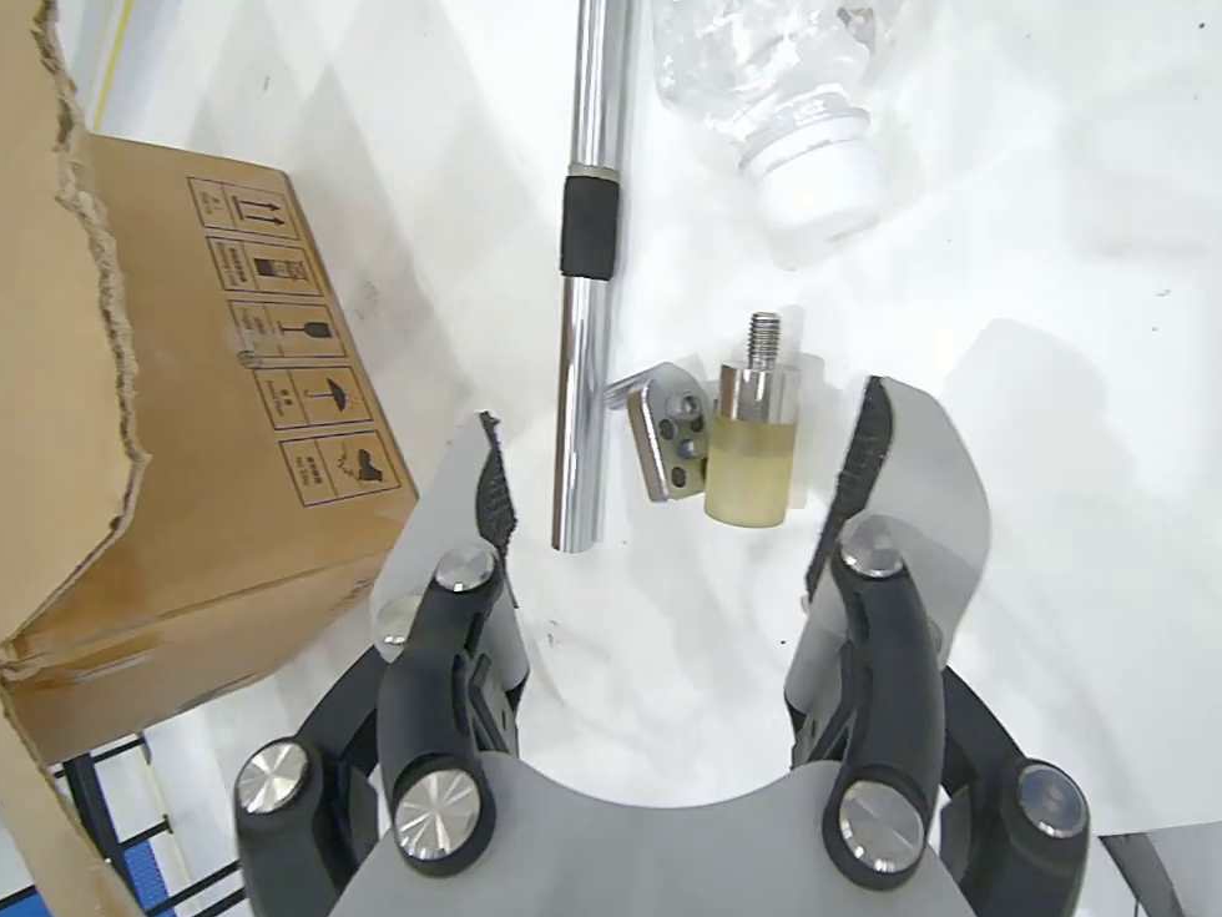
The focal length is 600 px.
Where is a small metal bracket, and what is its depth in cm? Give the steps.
Location: (663, 438)
Edge pixels: (656, 366), (693, 497)
Size in pixels = sqrt((693 - 656)^2 + (497 - 366)^2) = 136 px
Physical size ≈ 4.3 cm
Depth = focal length * physical size / size in pixels = 600 * 4.3 / 136 = 19.0 cm
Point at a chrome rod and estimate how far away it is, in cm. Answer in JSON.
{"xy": [591, 208], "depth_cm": 19.8}
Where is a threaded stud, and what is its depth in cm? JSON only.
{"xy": [756, 432], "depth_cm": 16.8}
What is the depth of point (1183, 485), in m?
0.13
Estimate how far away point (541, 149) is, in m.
0.23
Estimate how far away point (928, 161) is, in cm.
15.2
